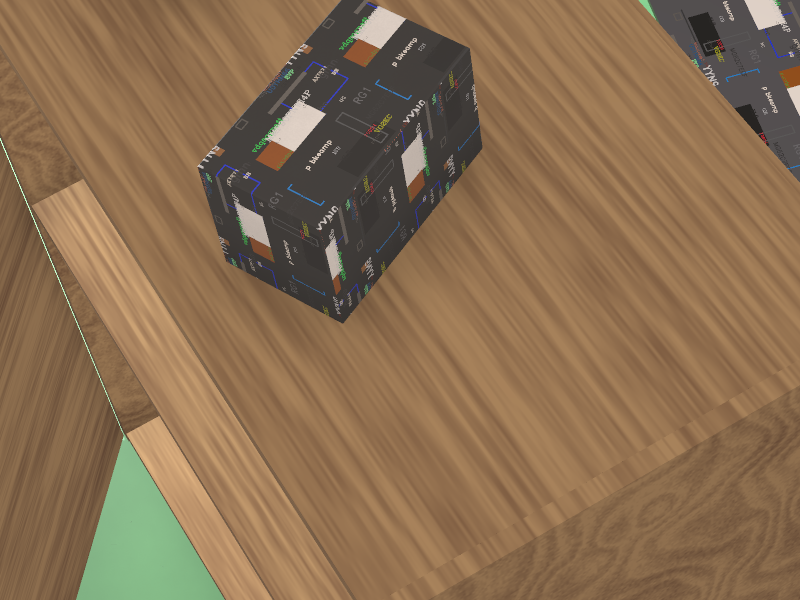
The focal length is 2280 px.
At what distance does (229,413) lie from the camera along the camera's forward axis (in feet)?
4.472

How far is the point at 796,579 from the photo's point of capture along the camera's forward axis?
1.159 metres

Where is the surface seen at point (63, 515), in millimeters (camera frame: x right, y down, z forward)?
(-236, 151, 1600)

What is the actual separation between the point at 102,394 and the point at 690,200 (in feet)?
2.321

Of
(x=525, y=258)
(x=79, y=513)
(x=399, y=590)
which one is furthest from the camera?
(x=79, y=513)

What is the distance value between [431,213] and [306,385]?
0.349 ft

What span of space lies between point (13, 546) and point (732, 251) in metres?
0.649

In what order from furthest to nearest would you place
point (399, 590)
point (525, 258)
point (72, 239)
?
point (72, 239) > point (525, 258) > point (399, 590)

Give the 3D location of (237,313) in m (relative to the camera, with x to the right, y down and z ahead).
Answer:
(-0.074, 0.006, 1.046)

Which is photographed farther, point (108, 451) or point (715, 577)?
point (108, 451)

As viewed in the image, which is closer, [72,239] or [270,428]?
[270,428]

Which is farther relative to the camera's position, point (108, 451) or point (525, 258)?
point (108, 451)

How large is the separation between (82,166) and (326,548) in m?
0.246

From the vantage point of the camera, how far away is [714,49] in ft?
9.879

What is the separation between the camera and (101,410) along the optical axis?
1.659m

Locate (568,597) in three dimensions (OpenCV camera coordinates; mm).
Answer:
(76, 134, 1028)

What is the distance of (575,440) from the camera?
3.250 ft

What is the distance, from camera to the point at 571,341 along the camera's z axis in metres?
1.019

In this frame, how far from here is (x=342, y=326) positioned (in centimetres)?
103.6

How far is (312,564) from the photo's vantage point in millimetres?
1302

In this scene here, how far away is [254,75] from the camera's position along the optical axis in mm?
1122

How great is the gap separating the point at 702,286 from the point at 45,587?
2.297 ft

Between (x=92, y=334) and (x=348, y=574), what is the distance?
26.22 inches
